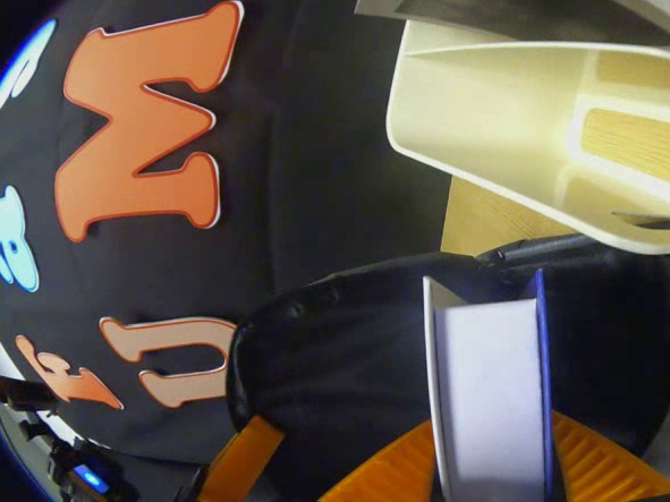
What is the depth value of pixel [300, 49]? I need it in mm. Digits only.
430
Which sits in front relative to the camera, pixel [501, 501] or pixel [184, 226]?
pixel [501, 501]
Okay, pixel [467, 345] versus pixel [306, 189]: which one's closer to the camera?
pixel [467, 345]
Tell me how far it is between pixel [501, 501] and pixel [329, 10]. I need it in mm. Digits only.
568
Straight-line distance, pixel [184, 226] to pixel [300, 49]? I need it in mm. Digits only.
316
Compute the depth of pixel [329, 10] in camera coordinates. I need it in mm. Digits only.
404
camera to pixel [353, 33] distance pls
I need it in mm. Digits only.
428
